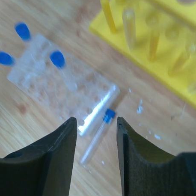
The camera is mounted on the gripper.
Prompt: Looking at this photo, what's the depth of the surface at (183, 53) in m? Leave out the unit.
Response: 0.225

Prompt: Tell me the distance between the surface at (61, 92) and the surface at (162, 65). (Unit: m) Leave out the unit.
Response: 0.144

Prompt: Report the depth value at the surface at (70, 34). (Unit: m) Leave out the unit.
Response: 0.277

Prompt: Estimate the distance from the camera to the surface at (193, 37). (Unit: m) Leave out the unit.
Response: 0.225

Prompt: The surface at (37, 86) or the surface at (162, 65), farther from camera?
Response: surface at (37, 86)

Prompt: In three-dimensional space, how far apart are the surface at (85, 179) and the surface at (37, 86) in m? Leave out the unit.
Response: 0.148

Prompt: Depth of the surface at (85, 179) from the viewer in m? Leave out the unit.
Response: 0.245

